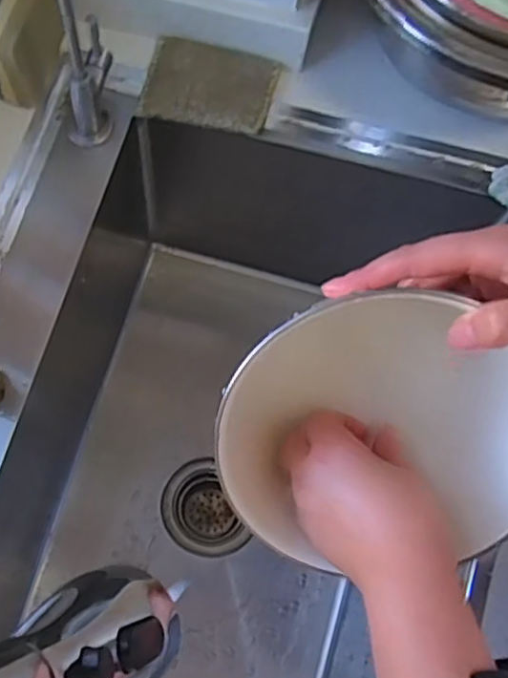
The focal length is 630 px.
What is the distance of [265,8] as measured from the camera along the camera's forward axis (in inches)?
23.81

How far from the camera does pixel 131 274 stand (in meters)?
0.802

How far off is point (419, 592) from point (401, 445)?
0.122 m

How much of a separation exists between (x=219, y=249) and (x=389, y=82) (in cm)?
25.2

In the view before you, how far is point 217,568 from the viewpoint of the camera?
67.2 centimetres

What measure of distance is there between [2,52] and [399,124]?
348 millimetres

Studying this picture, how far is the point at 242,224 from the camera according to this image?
75.3 cm

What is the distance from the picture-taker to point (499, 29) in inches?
21.45

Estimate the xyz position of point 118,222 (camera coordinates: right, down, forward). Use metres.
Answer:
(-0.183, -0.147, 0.857)

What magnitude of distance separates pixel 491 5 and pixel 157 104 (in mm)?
264

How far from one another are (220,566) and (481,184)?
1.454 feet

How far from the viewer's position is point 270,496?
0.398 meters

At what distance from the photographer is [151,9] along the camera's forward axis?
0.619m

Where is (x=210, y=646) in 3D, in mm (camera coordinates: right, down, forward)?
(-45, 329, 632)

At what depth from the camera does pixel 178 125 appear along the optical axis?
0.620 meters

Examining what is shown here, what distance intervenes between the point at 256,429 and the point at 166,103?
335 mm

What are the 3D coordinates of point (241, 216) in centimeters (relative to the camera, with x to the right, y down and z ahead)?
(-2.1, -12.7, 73.9)

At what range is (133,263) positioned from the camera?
2.616ft
